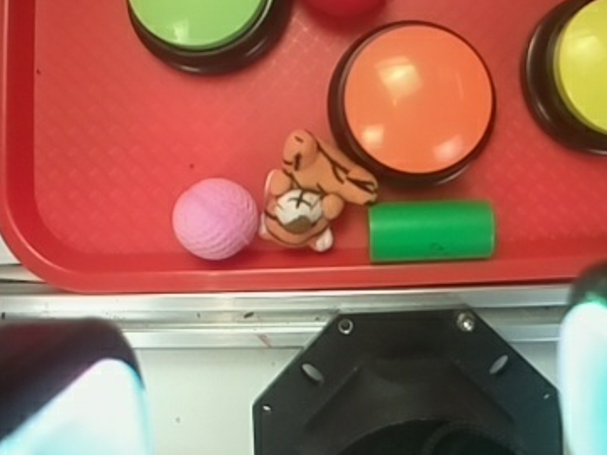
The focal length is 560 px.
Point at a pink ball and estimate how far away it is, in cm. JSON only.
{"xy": [217, 219], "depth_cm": 26.4}
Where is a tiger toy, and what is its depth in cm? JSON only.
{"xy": [311, 193], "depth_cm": 27.2}
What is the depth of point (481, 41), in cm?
30.6
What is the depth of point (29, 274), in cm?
29.5
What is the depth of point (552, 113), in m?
0.290
